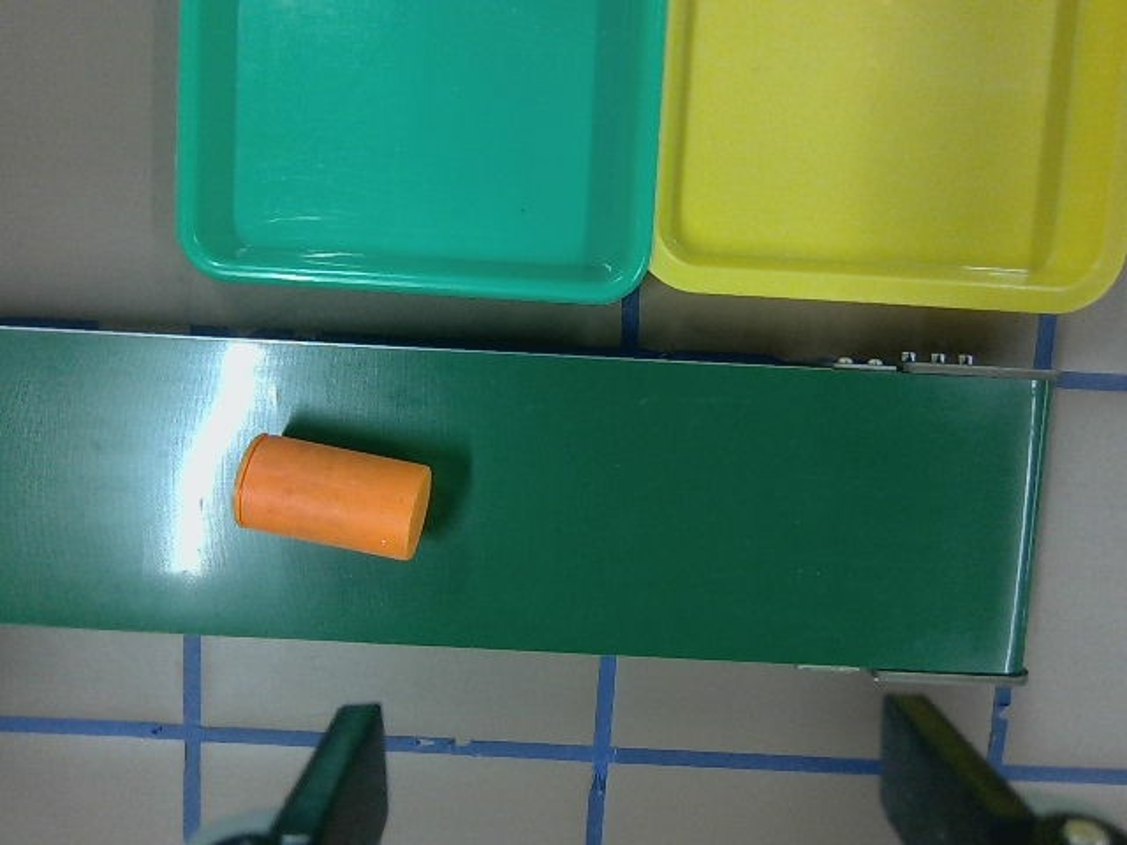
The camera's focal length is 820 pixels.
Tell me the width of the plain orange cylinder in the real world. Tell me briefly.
4.5 cm wide.

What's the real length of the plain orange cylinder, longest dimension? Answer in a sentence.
I'd put the plain orange cylinder at 8.7 cm.

